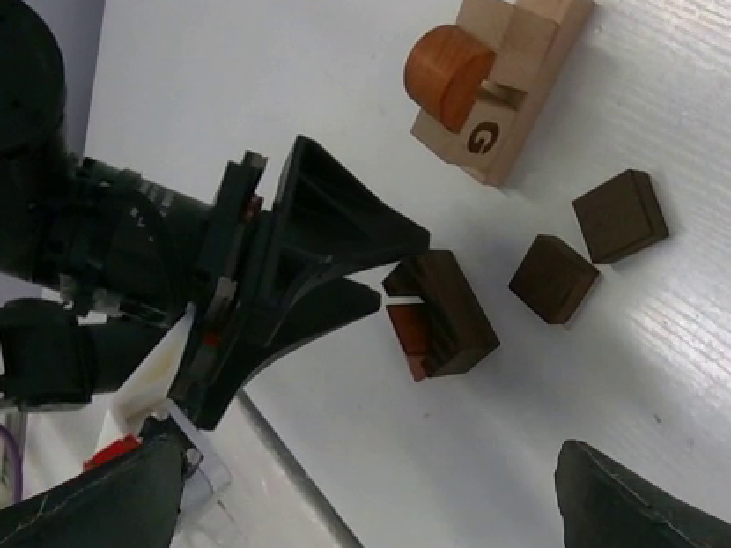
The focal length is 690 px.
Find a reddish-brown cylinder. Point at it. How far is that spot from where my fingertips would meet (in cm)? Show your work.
Where the fingertips would meet: pixel (367, 451), depth ~ 14.9 cm
Reddish-brown cylinder: pixel (450, 66), depth ~ 28.1 cm
Ahead = object depth - fingertip depth = 28.1 - 14.9 = 13.2 cm
Right of the fingertips ~ 2.9 cm
Down from the fingertips ~ -14.0 cm
Total distance = sqrt(ahead**2 + right**2 + down**2) = sqrt(13.2**2 + 2.9**2 + (-14.0)**2) = 19.5 cm
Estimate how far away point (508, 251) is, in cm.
34.0
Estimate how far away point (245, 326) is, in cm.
25.1
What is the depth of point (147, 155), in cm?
63.0
